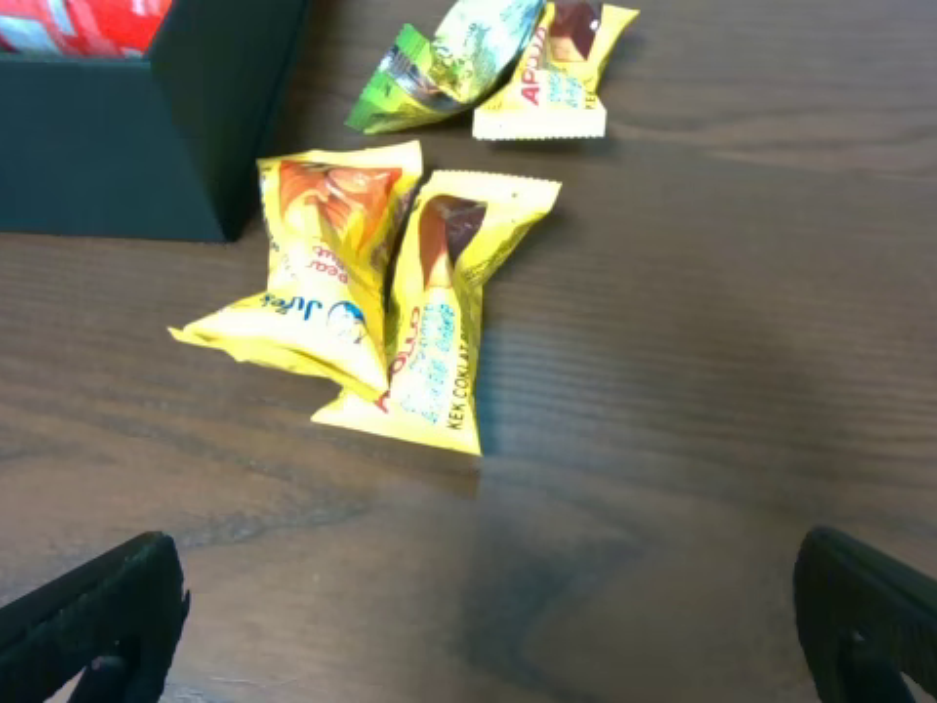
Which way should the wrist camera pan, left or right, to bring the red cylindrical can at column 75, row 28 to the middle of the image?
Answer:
left
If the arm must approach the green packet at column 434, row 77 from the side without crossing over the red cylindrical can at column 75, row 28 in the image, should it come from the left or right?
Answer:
right
